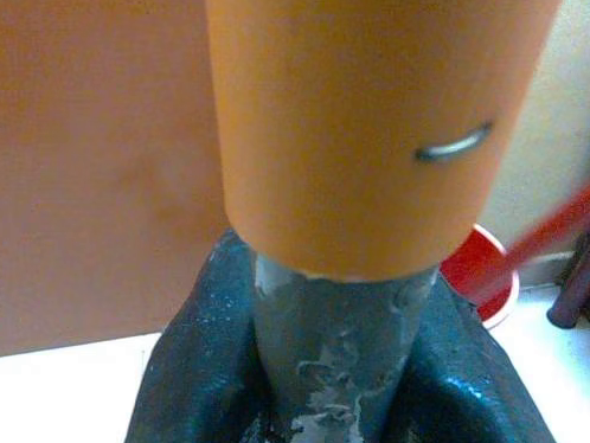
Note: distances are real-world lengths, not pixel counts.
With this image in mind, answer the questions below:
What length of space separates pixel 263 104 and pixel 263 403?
0.133 ft

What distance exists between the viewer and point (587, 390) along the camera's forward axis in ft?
2.788

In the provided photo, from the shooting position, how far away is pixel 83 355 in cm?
87.3

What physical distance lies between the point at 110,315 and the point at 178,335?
3.013 feet

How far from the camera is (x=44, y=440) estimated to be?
0.768 metres

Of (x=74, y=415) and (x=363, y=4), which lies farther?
(x=74, y=415)

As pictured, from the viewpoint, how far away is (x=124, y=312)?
2.974ft

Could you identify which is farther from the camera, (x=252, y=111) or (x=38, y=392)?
(x=38, y=392)

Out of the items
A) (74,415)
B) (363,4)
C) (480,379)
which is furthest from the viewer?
(74,415)

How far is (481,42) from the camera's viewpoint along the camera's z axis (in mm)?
42

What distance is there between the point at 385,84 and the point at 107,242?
79.8 cm

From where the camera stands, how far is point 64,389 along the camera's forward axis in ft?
2.717

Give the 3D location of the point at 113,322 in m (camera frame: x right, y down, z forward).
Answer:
(-0.352, 0.196, 0.918)

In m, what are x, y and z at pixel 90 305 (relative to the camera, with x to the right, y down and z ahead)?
(-0.376, 0.153, 0.869)

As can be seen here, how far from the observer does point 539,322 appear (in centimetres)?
93.6

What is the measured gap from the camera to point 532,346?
90.3 cm

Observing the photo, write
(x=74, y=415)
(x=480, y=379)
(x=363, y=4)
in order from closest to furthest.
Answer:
(x=363, y=4), (x=480, y=379), (x=74, y=415)

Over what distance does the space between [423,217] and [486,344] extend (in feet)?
0.072

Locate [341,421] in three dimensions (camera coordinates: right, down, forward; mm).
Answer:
(6, 27, 64)

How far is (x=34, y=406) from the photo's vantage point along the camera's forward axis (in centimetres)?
80.7

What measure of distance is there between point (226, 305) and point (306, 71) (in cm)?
3.5
